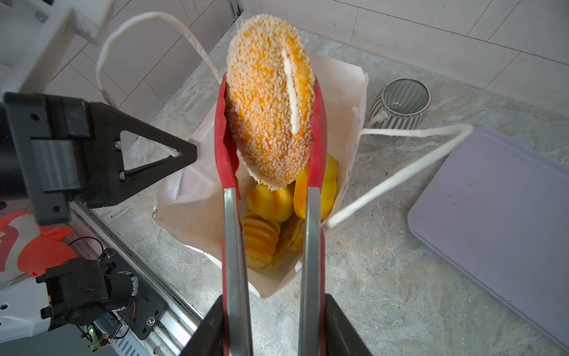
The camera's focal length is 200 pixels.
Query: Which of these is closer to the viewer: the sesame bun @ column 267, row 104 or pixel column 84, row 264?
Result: the sesame bun @ column 267, row 104
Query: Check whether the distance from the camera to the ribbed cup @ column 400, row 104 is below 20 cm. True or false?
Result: false
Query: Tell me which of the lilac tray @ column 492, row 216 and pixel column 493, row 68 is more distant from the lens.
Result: pixel column 493, row 68
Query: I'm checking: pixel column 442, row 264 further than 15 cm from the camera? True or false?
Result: true
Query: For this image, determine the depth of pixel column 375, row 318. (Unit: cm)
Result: about 35.0 cm
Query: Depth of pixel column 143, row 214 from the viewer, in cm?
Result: about 47.4 cm
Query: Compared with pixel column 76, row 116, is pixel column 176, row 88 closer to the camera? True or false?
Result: false
